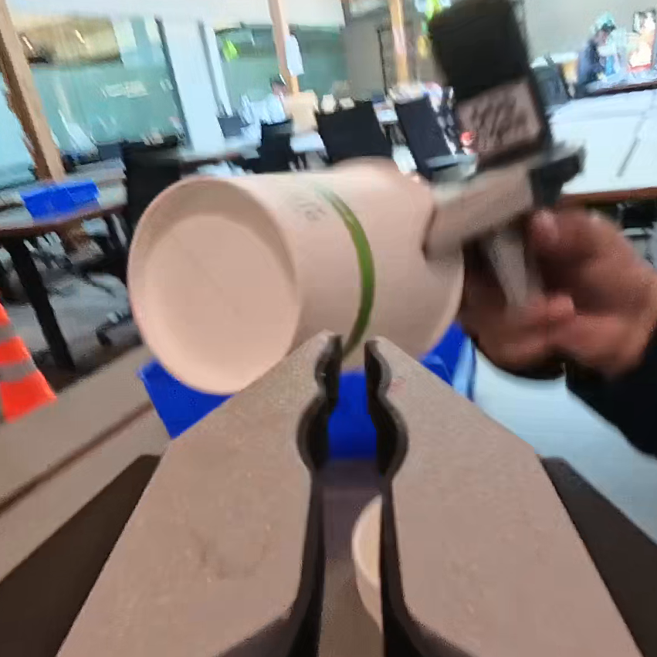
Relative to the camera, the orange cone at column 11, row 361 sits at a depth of 78 inches.
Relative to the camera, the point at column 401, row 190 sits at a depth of 10 inches.
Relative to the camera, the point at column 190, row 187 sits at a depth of 8 inches.
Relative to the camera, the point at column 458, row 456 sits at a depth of 4 inches.
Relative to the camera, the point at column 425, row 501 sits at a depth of 3 inches.
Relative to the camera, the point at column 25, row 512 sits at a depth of 22 inches.
